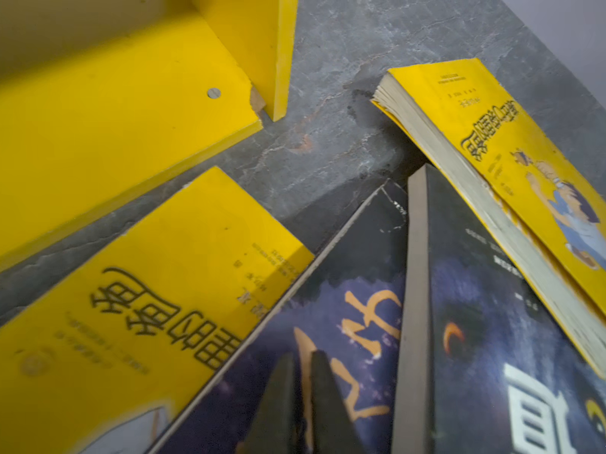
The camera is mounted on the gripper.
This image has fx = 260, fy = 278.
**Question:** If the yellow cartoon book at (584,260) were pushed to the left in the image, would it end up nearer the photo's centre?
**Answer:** yes

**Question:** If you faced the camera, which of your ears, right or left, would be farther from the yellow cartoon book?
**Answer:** right

